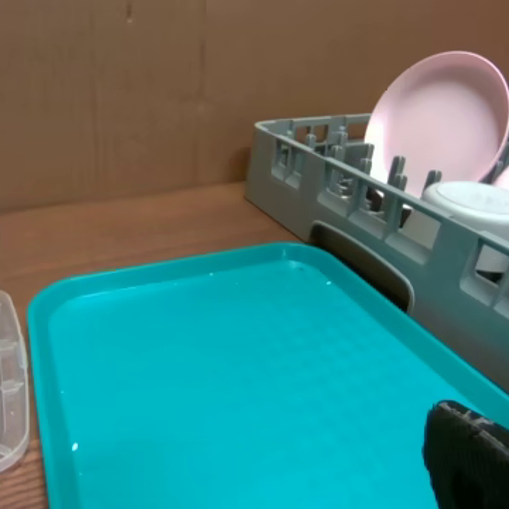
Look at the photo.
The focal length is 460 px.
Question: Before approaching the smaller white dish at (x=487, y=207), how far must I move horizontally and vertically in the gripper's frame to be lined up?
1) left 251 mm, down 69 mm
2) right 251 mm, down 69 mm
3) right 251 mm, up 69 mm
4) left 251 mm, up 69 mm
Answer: 2

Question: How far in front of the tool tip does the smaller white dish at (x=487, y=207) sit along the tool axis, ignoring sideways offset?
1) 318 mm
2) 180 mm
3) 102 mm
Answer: 1

